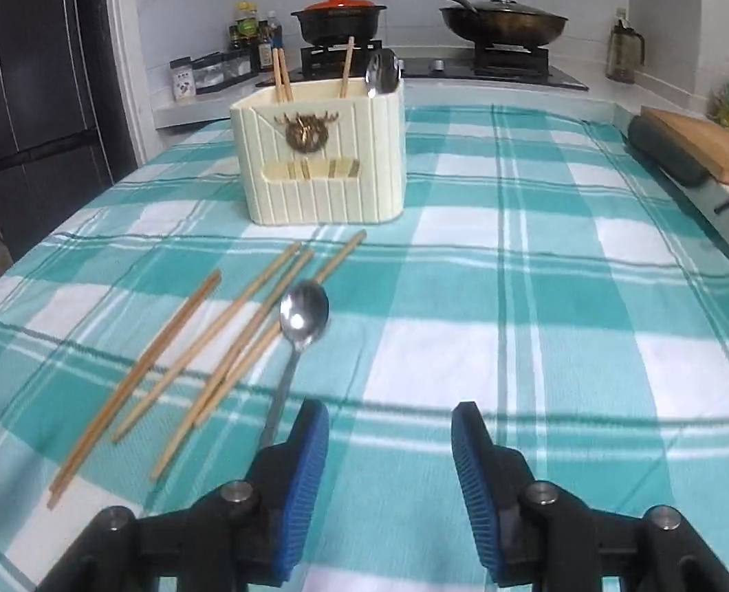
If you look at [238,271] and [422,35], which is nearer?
[238,271]

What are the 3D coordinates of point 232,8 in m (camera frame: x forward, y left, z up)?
(1.083, 0.436, 0.921)

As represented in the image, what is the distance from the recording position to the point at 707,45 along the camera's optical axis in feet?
1.81

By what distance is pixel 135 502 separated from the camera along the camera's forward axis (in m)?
0.18

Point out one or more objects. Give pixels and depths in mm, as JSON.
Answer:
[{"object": "metal spoon", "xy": [298, 331], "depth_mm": 275}, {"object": "cream utensil holder", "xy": [322, 161], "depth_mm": 369}, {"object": "wok", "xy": [502, 20], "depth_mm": 751}, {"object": "red-lidded pot", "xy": [338, 16], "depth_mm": 868}]

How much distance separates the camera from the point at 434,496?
0.18m

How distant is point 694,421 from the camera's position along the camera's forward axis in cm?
18.6

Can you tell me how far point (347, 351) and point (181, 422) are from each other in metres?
0.11

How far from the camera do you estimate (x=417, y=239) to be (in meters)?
0.37

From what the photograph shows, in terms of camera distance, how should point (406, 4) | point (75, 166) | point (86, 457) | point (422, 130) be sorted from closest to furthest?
1. point (86, 457)
2. point (422, 130)
3. point (75, 166)
4. point (406, 4)

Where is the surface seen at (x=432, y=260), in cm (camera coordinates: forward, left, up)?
(34.3, -5.5, 2.9)

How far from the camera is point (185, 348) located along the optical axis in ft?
0.92

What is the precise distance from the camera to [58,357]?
0.912 feet

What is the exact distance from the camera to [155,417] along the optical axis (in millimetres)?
230

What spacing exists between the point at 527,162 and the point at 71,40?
1.07 metres

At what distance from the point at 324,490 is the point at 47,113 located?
126.6cm

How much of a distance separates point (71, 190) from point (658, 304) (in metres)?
1.34

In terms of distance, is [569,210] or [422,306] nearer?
[422,306]
